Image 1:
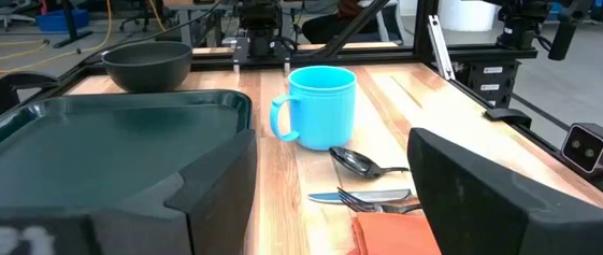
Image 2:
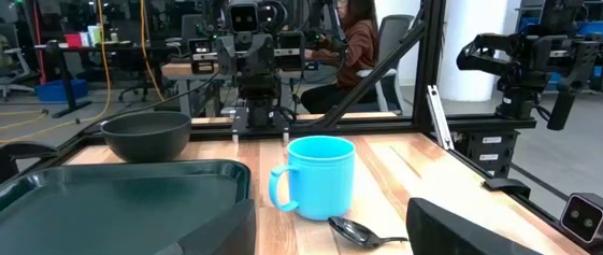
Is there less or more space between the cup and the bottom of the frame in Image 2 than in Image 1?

less

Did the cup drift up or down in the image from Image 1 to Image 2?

down

